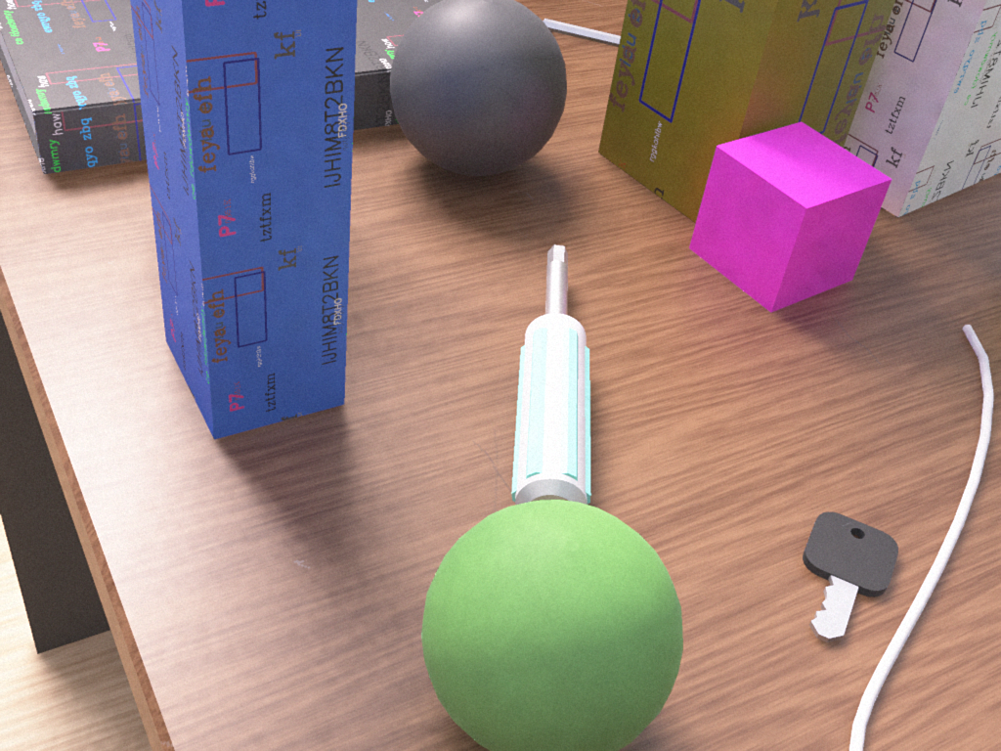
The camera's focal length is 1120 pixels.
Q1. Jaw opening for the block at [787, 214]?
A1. 61 mm.

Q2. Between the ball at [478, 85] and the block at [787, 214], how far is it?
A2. 115 mm.

